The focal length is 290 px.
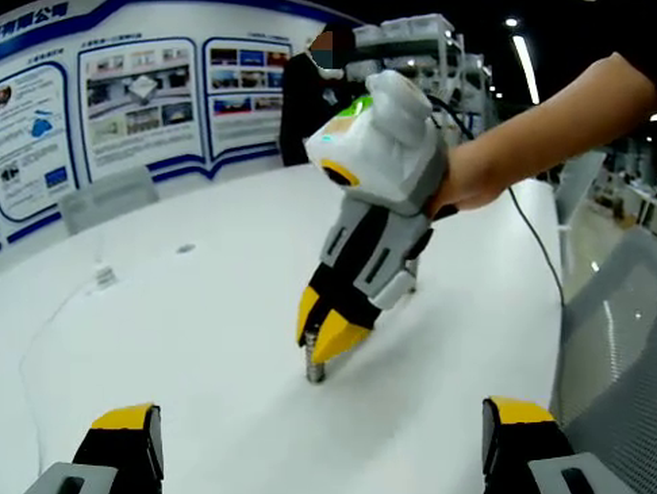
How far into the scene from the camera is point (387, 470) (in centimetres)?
15.2

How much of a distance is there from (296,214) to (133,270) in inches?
15.04

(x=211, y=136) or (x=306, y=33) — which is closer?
(x=211, y=136)

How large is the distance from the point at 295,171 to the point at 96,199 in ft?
2.800

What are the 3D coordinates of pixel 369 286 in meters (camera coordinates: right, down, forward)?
(0.027, 0.026, 0.187)

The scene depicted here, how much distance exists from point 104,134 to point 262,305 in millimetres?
2042

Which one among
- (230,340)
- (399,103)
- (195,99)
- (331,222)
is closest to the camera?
(399,103)

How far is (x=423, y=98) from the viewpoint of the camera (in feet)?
0.470

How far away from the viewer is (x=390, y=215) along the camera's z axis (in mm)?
195

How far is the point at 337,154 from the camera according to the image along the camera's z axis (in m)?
0.159

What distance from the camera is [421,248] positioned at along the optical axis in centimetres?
18.4

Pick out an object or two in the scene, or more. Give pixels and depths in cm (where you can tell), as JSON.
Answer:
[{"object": "mesh chair", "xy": [645, 347]}, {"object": "pin", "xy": [317, 370], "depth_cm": 22.5}]

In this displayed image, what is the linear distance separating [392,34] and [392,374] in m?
2.759

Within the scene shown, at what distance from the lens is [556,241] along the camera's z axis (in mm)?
502

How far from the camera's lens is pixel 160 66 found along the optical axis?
1575 millimetres

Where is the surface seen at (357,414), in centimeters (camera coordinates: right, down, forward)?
(2.5, 13.2, 19.9)

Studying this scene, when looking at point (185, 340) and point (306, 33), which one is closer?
point (185, 340)

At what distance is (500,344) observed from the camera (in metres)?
0.255
